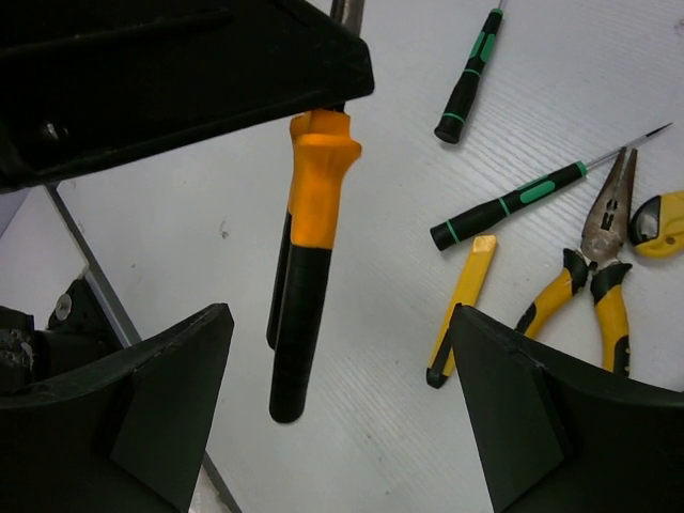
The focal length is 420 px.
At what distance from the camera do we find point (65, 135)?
87mm

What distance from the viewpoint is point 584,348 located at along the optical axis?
234mm

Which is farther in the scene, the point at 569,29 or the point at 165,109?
the point at 569,29

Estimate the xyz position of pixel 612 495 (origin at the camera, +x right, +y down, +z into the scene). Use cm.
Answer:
(4.1, 3.6, 6.3)

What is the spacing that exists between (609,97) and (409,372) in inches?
8.27

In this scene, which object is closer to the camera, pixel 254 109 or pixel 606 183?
pixel 254 109

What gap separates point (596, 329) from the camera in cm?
23.2

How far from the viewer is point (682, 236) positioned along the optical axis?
21.5cm

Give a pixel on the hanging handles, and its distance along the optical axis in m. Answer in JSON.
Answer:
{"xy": [311, 236], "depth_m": 0.113}

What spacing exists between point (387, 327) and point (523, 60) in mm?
203

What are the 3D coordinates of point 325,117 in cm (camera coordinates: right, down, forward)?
(-0.3, -3.4, 10.5)

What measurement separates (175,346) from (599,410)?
3.48 inches

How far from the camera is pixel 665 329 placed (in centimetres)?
21.8

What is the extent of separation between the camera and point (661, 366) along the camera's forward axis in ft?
0.709

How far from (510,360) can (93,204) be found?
52.0cm

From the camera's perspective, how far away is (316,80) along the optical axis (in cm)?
9.9

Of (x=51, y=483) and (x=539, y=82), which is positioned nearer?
(x=51, y=483)

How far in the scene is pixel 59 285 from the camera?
0.486 m
